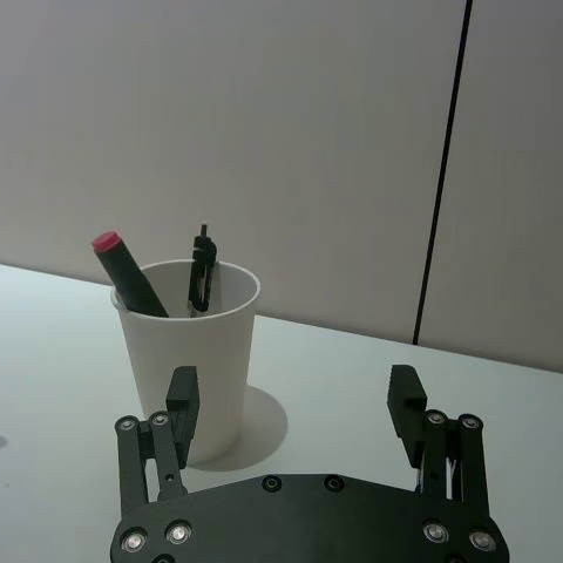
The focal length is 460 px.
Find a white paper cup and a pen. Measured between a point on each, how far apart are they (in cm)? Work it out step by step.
White paper cup: at (211, 343), depth ~ 24.9 cm
Pen: at (134, 287), depth ~ 24.1 cm
Difference in the image plane ~ 4.9 cm
Depth difference = 24.9 - 24.1 = 0.8 cm
Straight-line distance = sqrt(difference in the image plane**2 + depth difference**2) = sqrt(4.9**2 + 0.8**2) = 5.0 cm
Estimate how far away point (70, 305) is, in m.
0.499
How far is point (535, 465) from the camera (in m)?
0.303
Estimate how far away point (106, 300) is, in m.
0.510
